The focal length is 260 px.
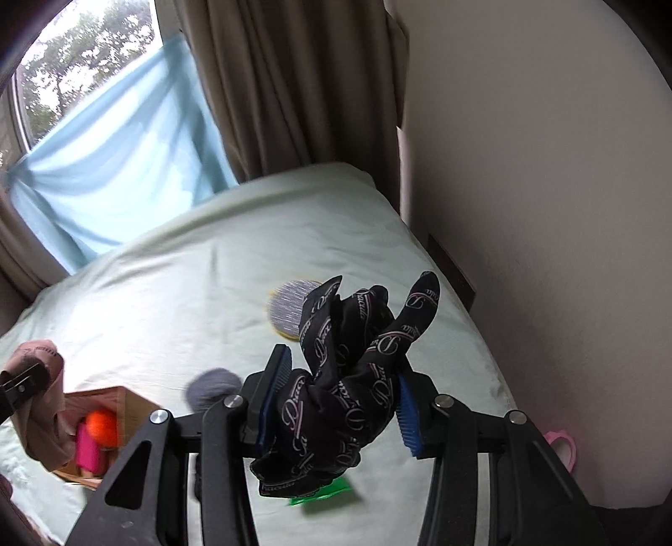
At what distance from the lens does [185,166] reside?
2.544ft

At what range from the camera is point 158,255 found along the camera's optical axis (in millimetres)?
573

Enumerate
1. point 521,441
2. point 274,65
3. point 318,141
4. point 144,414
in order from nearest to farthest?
point 521,441, point 144,414, point 274,65, point 318,141

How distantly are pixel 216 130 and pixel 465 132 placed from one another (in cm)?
78.7

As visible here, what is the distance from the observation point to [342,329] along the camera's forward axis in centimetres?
11.1

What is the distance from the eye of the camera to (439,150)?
0.52m

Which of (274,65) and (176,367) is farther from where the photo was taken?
(274,65)

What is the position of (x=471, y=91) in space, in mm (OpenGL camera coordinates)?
(248, 350, -323)

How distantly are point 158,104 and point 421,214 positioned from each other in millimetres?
965

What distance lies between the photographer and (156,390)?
34.5 centimetres

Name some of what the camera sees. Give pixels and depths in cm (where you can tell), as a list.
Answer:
- wall (546, 210): 27.9 cm
- crumpled black scarf (353, 370)
- grey yarn ball (210, 389): 26.7 cm

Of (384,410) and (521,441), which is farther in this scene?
(384,410)

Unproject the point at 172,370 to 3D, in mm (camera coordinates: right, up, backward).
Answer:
(-284, -151, -368)

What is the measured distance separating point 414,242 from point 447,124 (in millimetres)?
288

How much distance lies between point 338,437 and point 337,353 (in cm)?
3.4

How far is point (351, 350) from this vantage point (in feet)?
0.36

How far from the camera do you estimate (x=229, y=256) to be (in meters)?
0.52

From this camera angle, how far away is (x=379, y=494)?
0.720 ft
